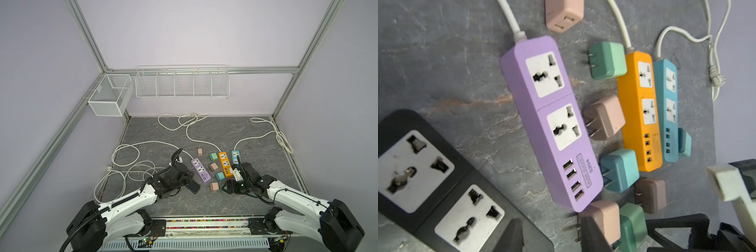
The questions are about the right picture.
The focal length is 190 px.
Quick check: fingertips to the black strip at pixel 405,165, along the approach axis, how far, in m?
0.030 meters
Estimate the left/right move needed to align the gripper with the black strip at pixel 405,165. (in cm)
Left 8.4 centimeters
